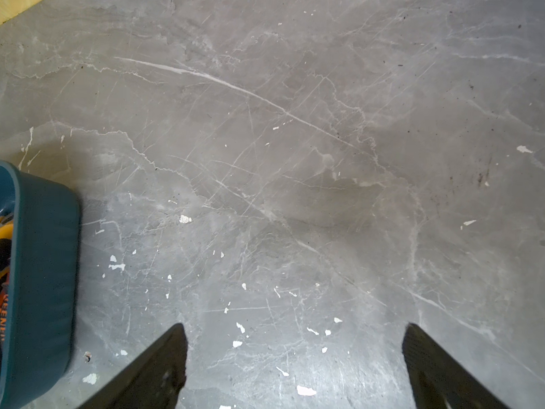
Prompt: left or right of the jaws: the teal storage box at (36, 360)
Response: Left.

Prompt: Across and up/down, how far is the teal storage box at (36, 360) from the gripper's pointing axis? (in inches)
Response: Left 9.9 inches, down 5.5 inches.

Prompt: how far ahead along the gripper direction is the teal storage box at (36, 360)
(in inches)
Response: Around 2.9 inches.

